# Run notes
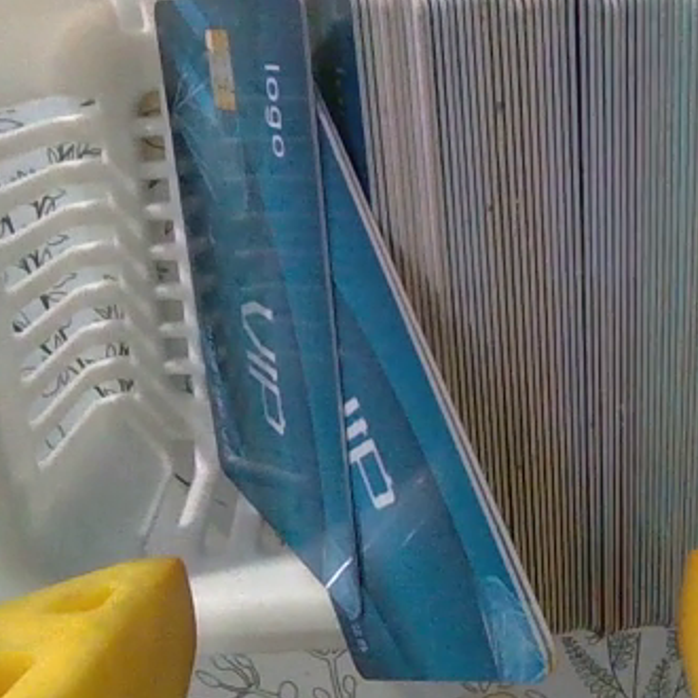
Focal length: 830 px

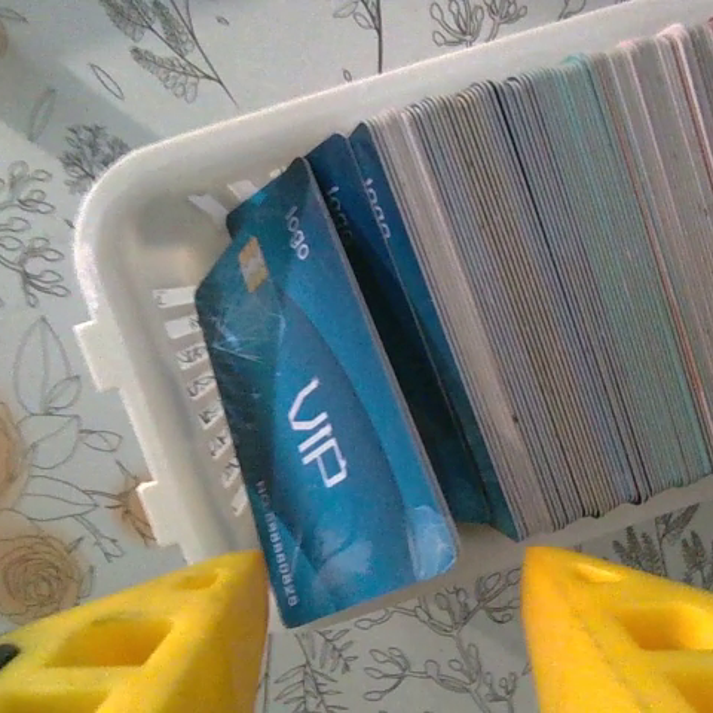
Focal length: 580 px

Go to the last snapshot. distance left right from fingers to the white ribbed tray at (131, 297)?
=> 5.2 cm left.
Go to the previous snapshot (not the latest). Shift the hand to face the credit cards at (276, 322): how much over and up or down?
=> 1.8 cm left, 2.8 cm up.
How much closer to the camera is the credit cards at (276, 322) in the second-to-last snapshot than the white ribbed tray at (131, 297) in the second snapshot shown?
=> 2.2 cm.
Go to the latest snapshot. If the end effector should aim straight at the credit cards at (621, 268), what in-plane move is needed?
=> 4.2 cm right, 4.1 cm up.
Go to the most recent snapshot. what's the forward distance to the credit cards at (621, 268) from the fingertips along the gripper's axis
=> 3.4 cm.
